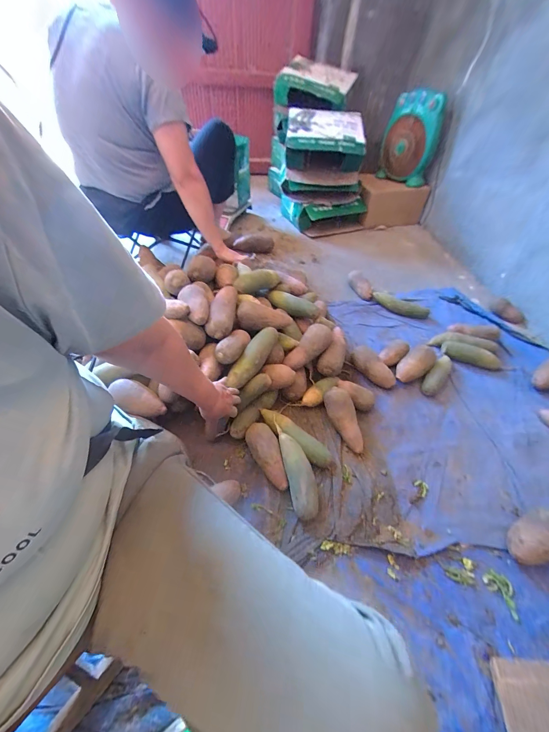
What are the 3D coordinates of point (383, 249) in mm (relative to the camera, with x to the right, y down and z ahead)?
(541, -581, 1416)

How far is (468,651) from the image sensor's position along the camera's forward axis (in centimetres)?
49.8

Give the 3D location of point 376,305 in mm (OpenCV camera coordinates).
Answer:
(384, -230, 1074)

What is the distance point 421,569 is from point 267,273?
32.39 inches

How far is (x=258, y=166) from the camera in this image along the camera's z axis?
5.313 ft

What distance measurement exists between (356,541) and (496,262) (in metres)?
1.147

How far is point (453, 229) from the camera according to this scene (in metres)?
1.274

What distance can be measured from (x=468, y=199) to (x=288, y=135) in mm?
788

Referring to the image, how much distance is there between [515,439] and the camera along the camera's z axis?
0.745 metres

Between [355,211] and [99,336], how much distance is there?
146.1cm

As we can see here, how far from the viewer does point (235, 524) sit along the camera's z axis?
0.890 feet

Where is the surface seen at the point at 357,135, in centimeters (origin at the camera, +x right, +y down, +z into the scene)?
(32.5, -89.8, 110.8)

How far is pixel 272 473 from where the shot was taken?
66.0 cm

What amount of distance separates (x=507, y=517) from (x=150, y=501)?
2.461ft

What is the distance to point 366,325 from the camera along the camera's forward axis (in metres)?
1.032

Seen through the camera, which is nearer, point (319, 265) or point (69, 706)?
point (69, 706)

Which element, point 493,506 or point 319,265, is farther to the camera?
point 319,265

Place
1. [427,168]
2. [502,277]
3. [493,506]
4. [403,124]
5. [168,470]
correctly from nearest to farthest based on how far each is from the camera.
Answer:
1. [168,470]
2. [493,506]
3. [502,277]
4. [403,124]
5. [427,168]

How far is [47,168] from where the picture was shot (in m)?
0.142

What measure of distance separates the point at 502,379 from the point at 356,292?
556 mm

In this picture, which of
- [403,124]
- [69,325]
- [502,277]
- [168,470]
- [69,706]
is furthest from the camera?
[403,124]

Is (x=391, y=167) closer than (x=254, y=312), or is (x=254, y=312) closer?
(x=254, y=312)

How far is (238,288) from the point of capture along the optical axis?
32.61 inches
